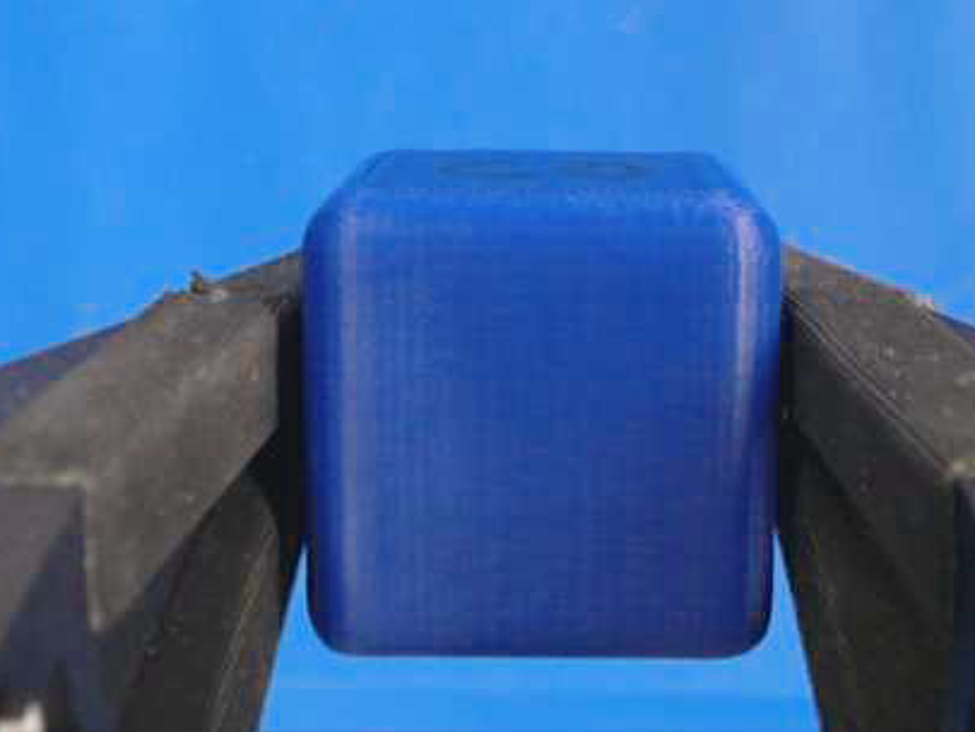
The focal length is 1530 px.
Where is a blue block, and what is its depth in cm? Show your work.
Pixel: (538, 403)
Opposite edges: (302, 405), (776, 405)
Apparent size = 776 − 302 = 474 px
Real size ≈ 4.1 cm
Depth = focal length × real size ÷ apparent size = 1530 × 4.1 ÷ 474 = 13.2 cm
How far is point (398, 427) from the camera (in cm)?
13.3
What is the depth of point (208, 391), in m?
0.121
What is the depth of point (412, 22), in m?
0.366
